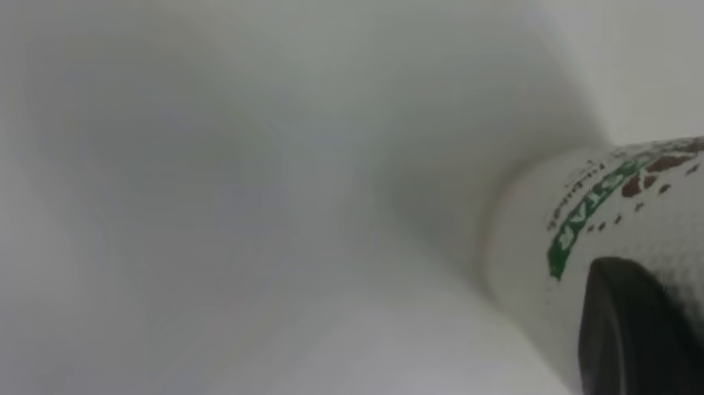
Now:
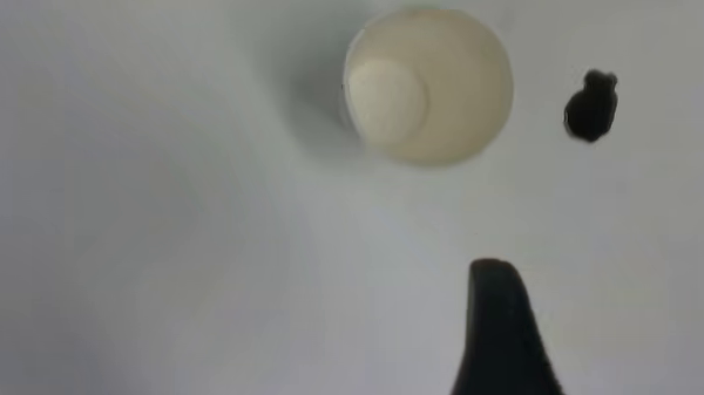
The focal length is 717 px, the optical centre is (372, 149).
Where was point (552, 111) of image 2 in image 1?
out of view
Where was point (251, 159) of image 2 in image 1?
[267, 370]
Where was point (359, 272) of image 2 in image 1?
out of view
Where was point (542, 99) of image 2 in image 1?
out of view
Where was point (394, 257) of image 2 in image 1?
out of view
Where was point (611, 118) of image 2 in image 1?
out of view
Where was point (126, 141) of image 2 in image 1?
out of view
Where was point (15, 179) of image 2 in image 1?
out of view
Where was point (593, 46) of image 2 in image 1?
out of view
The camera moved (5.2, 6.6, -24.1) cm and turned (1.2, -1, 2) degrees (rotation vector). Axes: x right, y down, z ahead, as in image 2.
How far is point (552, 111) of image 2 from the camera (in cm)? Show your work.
In image 1: out of view, so can't triangulate
Depth: about 49.8 cm
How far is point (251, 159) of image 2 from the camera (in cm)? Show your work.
In image 1: (267, 370)
Lens distortion: small
With the camera's turn undone = (267, 370) rotated by (-1.2, 1, -2) degrees = (287, 389)
Disparity in y = 389 - 159 = 230 px
Pixels from centre = 389 - 149 = 240 px
Depth = (focal length * move down - pixels from centre * move ahead) / disparity = (717 * 6.6 - 240 * (-24.1)) / 230 = (4732.2 - (-5784)) / 230 = 10516.2 / 230 = 45.7 cm
